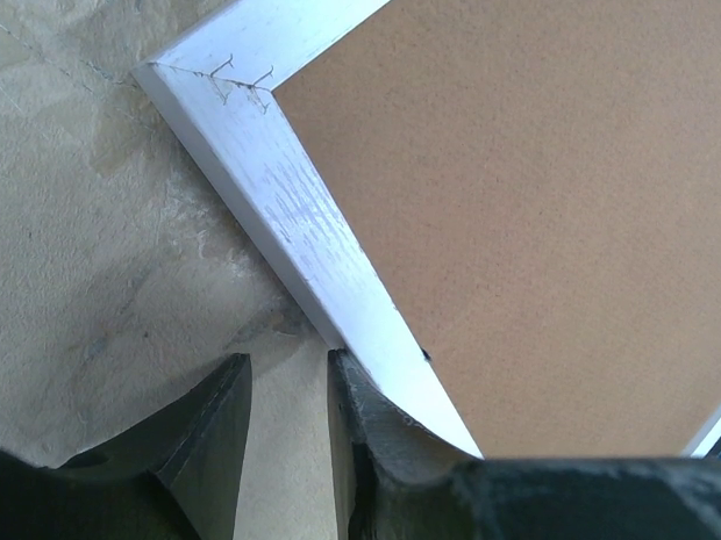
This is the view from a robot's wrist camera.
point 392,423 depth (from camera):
3.6 inches
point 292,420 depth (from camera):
6.5 inches
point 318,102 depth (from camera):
4.8 inches
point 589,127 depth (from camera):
7.0 inches
